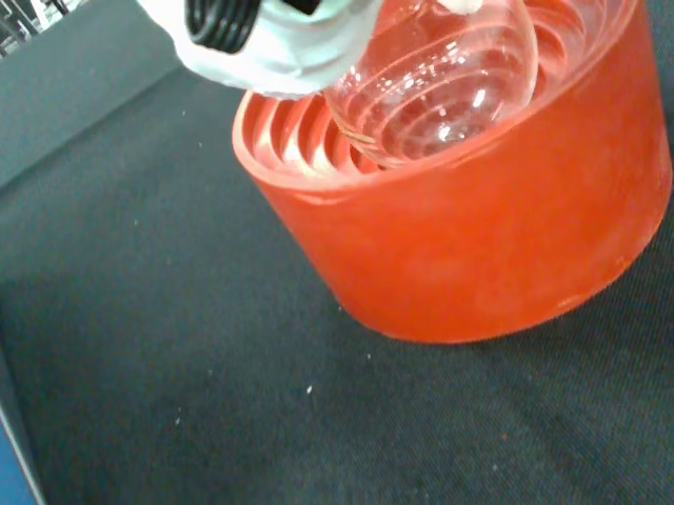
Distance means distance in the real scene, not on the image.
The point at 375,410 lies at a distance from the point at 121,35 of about 41.3cm.
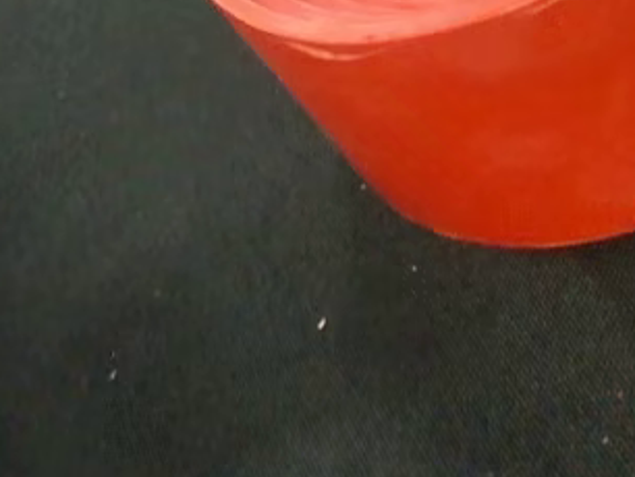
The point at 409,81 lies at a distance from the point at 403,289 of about 4.6cm.
